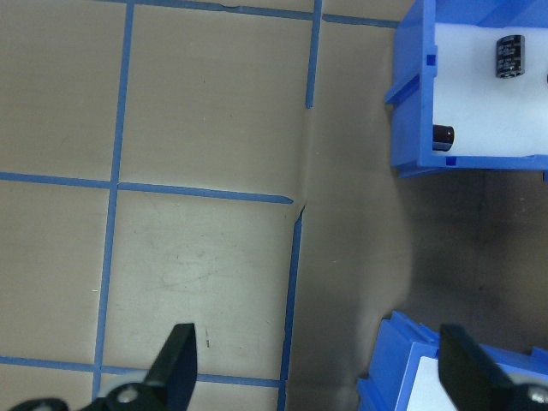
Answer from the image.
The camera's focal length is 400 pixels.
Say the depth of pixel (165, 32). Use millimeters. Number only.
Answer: 484
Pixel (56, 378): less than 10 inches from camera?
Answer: No.
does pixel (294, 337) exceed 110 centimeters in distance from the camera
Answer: No.
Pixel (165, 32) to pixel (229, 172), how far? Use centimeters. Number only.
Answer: 18.8
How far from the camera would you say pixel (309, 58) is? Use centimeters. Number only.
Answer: 48.5
